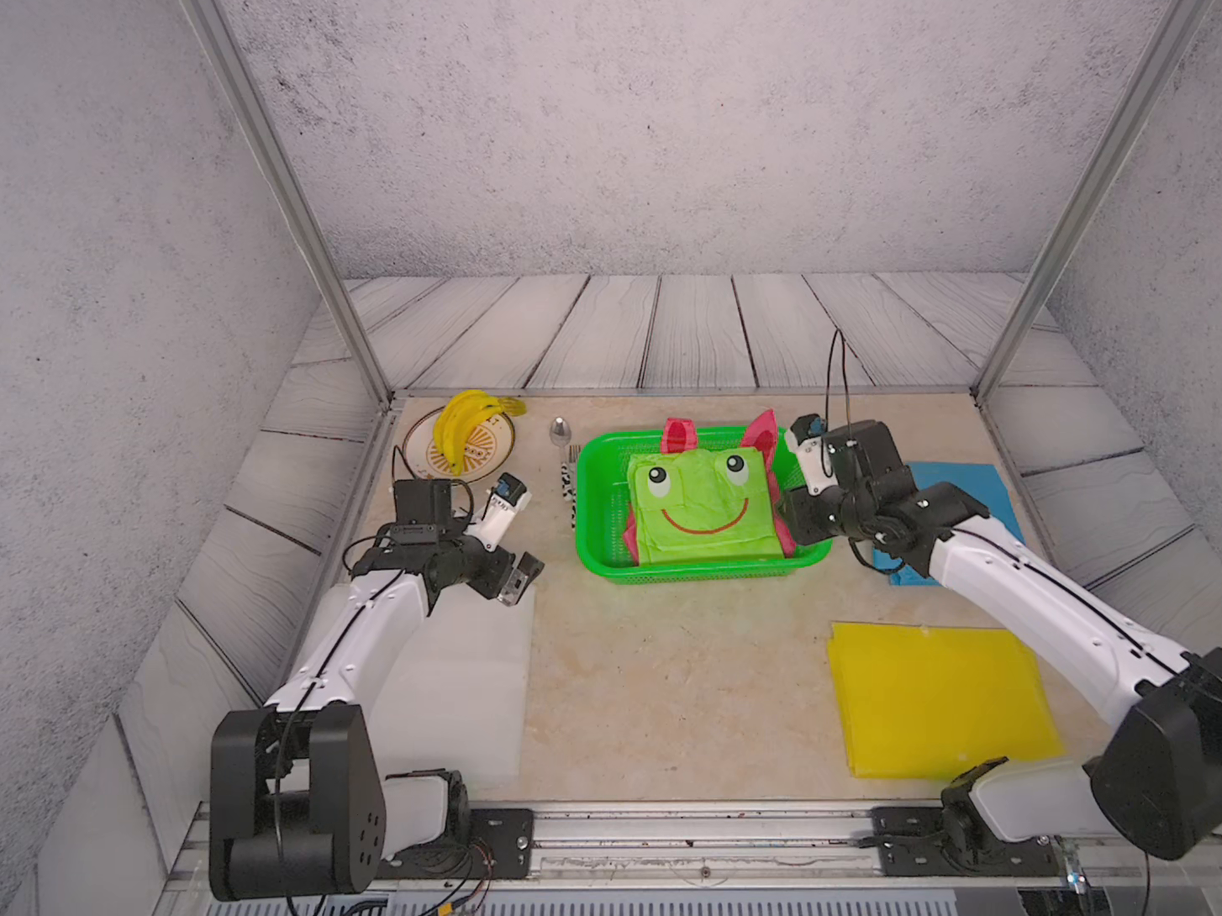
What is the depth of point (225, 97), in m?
0.83
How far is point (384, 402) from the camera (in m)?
1.26
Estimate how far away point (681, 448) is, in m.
1.05
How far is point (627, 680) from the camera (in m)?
0.88
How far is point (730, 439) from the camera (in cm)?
105.3
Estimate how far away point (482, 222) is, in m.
1.01
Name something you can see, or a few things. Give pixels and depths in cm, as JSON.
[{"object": "cow pattern handle spoon", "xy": [561, 432], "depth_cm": 115.9}, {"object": "aluminium front rail", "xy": [797, 842], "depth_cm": 75.7}, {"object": "yellow banana bunch", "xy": [465, 410], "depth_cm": 112.3}]
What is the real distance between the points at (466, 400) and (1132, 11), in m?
1.10
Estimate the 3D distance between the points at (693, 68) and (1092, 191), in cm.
61.2
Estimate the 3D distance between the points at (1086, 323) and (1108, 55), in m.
0.36
